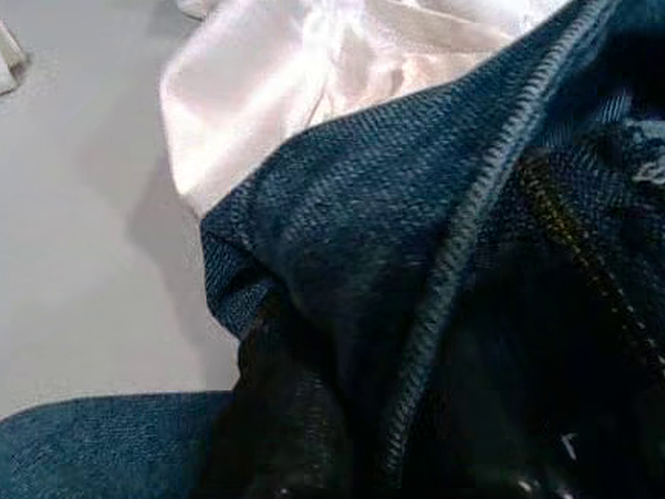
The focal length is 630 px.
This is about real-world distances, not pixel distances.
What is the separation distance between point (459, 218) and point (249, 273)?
0.041m

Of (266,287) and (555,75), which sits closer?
(555,75)

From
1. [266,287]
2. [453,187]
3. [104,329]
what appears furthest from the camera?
[104,329]

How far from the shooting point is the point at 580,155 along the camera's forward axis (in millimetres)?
75

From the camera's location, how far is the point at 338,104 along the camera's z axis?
21.5 cm

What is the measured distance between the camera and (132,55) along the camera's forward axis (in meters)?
0.299

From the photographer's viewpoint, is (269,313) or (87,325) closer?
(269,313)

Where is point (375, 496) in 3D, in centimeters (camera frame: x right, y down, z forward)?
(0.4, 2.5, 6.1)

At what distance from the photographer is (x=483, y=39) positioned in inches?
8.71

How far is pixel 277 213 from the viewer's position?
0.259 feet

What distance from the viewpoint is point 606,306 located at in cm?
6.7

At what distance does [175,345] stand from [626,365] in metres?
0.138

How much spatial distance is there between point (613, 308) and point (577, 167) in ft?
0.057

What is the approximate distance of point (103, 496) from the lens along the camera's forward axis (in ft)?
0.283

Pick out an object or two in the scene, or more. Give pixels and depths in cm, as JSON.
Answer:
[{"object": "denim waistband", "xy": [474, 207], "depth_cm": 6.3}]

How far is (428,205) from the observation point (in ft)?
0.213

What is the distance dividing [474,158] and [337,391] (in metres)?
0.028

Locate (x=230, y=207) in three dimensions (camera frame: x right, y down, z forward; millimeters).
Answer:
(-15, -6, 93)
